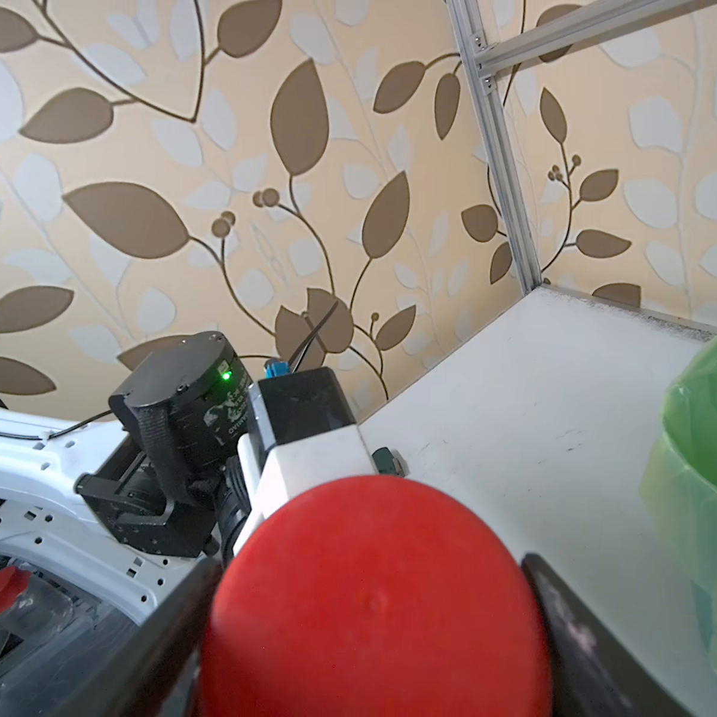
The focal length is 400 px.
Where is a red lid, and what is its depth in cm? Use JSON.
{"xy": [377, 608], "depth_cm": 7.5}
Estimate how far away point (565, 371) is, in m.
0.648
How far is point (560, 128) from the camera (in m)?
0.654
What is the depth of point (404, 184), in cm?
73.2
